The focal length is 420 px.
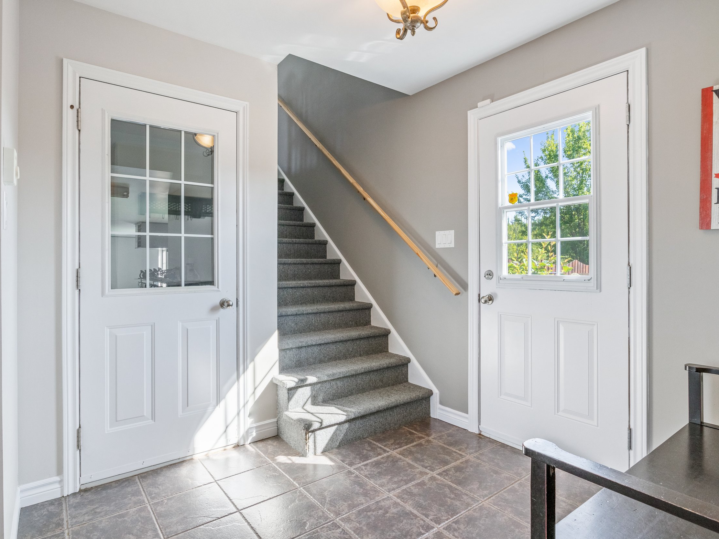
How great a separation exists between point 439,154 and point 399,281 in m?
0.99

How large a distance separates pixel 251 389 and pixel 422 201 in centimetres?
175

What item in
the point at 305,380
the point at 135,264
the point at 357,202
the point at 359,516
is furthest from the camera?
the point at 357,202

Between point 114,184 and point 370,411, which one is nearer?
point 114,184

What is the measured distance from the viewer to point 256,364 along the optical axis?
8.49 feet

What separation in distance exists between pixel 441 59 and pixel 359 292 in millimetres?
1902

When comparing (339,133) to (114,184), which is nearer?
(114,184)

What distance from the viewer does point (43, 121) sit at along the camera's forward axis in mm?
1929

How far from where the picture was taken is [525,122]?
2442 mm

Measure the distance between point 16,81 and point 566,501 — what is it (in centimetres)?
308

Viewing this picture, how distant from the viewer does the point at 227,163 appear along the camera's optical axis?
8.14 ft

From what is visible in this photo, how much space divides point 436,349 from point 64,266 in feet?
7.52

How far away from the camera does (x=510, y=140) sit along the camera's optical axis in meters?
2.55

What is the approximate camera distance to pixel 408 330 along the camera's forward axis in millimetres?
3225

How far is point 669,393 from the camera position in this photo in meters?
1.95

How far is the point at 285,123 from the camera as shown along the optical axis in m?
4.80

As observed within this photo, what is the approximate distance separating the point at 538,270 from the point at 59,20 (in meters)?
2.76

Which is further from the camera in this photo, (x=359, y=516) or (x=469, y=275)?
(x=469, y=275)

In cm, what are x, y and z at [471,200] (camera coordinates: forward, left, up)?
(271, -72, 44)

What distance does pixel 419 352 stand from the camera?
314 centimetres

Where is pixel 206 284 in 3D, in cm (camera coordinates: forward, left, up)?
(242, 89, -8)

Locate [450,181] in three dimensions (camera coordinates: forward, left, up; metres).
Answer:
(2.87, -0.61, 0.60)

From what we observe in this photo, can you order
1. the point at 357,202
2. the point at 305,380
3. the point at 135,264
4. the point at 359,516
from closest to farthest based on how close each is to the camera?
the point at 359,516 < the point at 135,264 < the point at 305,380 < the point at 357,202
